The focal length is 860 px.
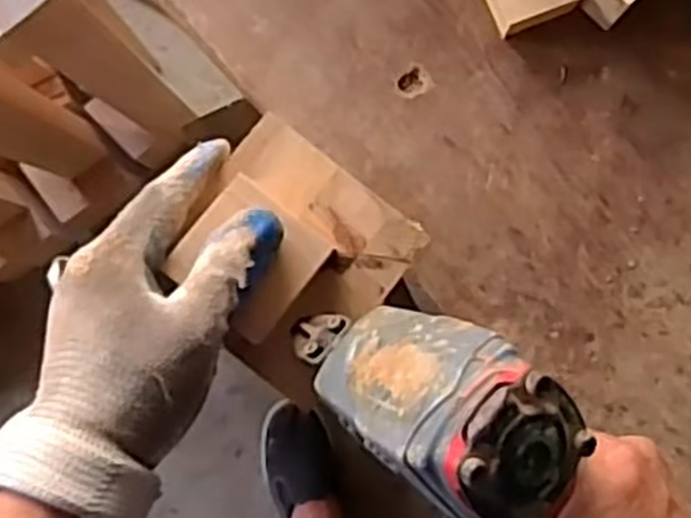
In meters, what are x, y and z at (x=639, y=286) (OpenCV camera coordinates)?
(0.216, 0.020, 0.619)

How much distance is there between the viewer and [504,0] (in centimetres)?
60.3

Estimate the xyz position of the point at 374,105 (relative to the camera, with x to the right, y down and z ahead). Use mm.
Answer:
(22, -113, 625)

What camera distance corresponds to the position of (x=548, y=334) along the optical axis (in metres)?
0.617

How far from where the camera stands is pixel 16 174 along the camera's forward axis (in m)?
1.256

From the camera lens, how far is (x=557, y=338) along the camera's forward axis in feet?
2.025

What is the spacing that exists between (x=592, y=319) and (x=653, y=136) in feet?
0.479

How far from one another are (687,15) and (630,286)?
0.700ft

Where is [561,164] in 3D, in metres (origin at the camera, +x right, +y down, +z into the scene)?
(0.161, -0.071, 0.624)

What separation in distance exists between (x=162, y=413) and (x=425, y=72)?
342 mm

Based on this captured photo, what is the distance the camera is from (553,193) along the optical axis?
24.55 inches

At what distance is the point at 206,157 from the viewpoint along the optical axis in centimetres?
45.2

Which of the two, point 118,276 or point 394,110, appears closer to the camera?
point 118,276

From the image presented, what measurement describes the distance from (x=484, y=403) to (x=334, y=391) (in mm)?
81

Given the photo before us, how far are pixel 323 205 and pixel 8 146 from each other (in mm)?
708

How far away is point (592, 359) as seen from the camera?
0.616 meters

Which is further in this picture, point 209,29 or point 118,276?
point 209,29

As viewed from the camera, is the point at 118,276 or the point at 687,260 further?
the point at 687,260

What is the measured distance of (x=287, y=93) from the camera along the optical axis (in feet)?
2.033

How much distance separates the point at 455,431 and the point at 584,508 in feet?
0.262

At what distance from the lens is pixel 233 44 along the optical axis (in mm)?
621
